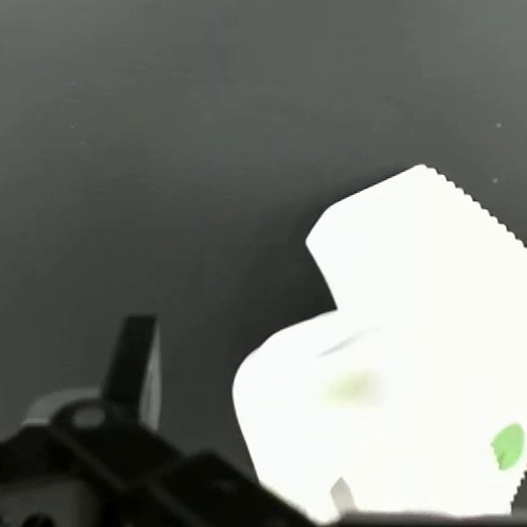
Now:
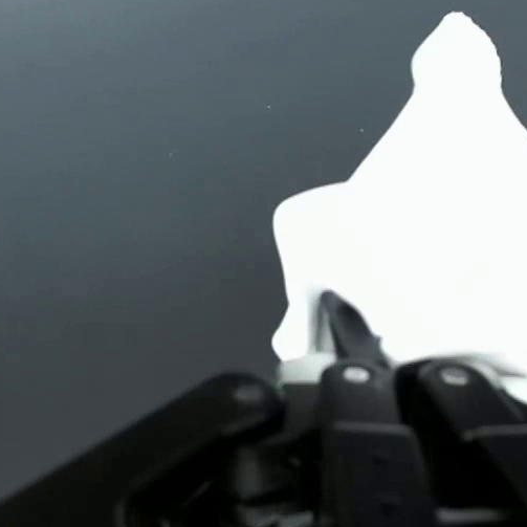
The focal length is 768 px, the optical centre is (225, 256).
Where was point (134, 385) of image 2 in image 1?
out of view
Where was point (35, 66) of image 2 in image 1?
out of view
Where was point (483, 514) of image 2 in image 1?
on the gripper
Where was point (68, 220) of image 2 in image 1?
out of view
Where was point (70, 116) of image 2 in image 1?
out of view
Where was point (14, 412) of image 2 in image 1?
out of view
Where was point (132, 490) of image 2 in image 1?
on the gripper
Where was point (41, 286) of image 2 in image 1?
out of view
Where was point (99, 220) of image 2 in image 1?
out of view
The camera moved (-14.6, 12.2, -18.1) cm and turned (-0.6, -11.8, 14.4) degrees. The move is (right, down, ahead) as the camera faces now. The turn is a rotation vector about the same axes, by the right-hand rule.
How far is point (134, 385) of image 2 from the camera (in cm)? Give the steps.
In image 1: out of view, so can't triangulate
Depth by eye ≈ 56.5 cm
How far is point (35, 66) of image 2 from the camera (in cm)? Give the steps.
In image 1: out of view, so can't triangulate
Depth by eye ≈ 50.4 cm
